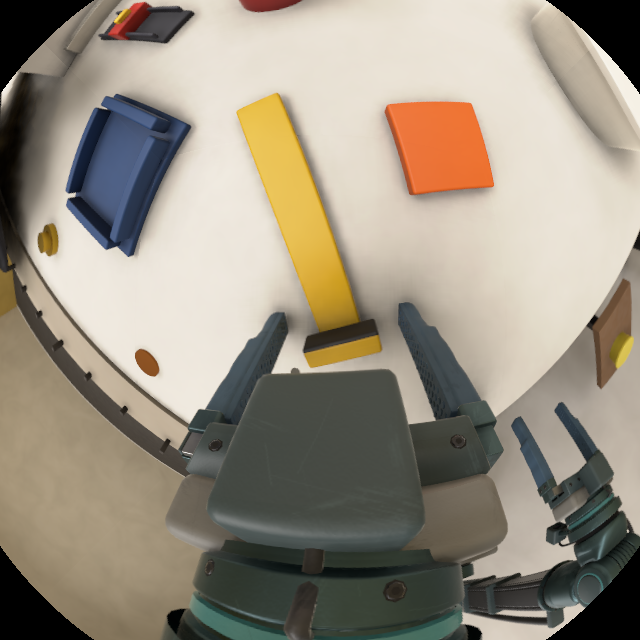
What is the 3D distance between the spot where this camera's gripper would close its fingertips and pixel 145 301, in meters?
0.179

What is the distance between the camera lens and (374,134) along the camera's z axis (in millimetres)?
111

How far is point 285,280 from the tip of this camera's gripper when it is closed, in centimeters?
4.8

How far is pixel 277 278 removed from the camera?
159 mm

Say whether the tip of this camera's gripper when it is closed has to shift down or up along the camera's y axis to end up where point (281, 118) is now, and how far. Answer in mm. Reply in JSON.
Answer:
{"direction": "up", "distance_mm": 119}

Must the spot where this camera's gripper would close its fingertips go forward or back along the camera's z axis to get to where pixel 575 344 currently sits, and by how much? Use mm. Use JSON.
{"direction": "forward", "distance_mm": 706}

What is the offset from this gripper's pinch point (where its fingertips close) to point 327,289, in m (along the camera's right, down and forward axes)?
(-0.011, -0.018, -0.017)

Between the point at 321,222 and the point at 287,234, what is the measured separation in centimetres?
2.2

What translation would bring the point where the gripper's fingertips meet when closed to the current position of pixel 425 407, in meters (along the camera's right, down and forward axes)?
(0.086, 0.086, 0.034)

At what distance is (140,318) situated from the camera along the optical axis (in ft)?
0.614

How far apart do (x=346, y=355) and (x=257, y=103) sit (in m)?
0.173

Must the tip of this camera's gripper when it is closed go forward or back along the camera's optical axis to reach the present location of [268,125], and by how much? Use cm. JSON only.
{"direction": "back", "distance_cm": 6.2}

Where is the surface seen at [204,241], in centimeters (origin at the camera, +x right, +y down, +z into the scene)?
(-8.4, -5.7, 15.0)

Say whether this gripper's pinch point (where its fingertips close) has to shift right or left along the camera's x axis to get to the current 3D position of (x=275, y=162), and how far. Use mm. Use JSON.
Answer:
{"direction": "left", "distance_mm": 42}

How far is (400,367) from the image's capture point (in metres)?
0.183

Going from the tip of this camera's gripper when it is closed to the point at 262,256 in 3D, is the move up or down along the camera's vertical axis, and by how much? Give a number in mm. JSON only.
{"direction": "up", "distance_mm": 41}

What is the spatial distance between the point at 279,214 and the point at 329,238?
0.112 feet

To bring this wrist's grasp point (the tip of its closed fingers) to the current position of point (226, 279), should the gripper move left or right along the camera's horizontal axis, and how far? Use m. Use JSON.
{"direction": "left", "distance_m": 0.084}

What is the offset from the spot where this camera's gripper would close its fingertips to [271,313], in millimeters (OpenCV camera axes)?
(-51, -3, 4)

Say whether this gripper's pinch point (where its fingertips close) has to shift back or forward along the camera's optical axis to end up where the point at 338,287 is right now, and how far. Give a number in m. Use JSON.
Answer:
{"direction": "back", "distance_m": 0.018}
